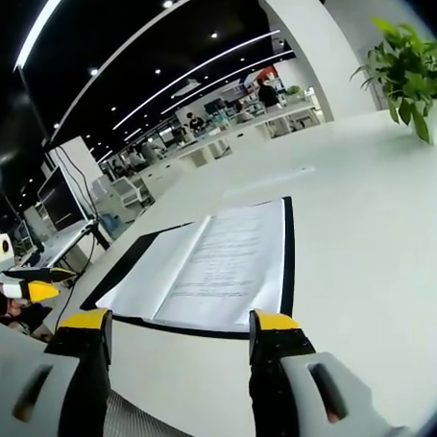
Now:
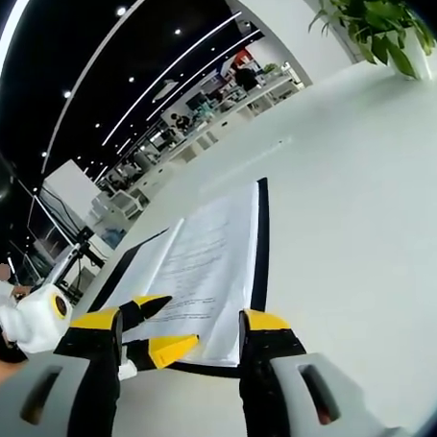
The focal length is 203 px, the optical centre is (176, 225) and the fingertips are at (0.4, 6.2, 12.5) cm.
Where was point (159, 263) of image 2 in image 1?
[190, 249]
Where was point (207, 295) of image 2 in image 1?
[243, 279]
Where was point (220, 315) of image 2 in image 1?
[256, 296]
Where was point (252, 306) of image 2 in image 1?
[282, 301]
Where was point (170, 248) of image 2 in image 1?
[200, 238]
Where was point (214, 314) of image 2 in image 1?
[251, 294]
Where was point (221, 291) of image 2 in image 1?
[257, 277]
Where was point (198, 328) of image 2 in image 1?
[233, 303]
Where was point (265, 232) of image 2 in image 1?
[291, 242]
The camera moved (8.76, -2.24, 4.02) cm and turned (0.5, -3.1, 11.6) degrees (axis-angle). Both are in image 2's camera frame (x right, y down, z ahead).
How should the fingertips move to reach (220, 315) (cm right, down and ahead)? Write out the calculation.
In image 1: (256, 296)
Lens distortion: too large to triangulate
Depth by eye ≈ 17.5 cm
Right of the camera ≈ 4.1 cm
Down from the camera ≈ 8.5 cm
Offset = (right, down, depth) - fingertips = (4.1, 8.5, 17.5) - (0.4, 6.2, 12.5) = (3.7, 2.3, 5.0) cm
Between the fingers? no
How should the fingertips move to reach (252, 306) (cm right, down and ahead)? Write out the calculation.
In image 1: (282, 301)
Lens distortion: too large to triangulate
Depth by eye ≈ 16.8 cm
Right of the camera ≈ 7.0 cm
Down from the camera ≈ 7.5 cm
Offset = (right, down, depth) - fingertips = (7.0, 7.5, 16.8) - (0.4, 6.2, 12.5) = (6.6, 1.3, 4.3) cm
Between the fingers? no
